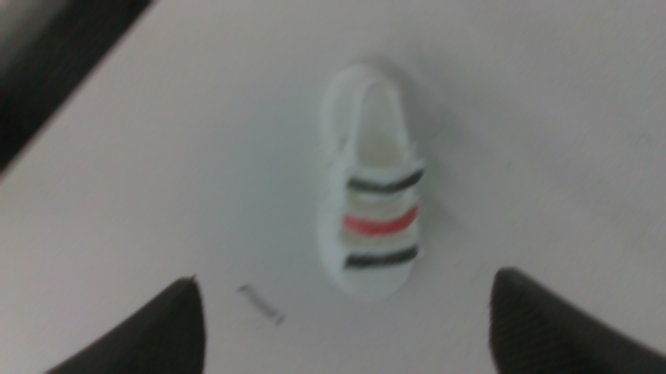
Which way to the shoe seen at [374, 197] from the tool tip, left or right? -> Right.
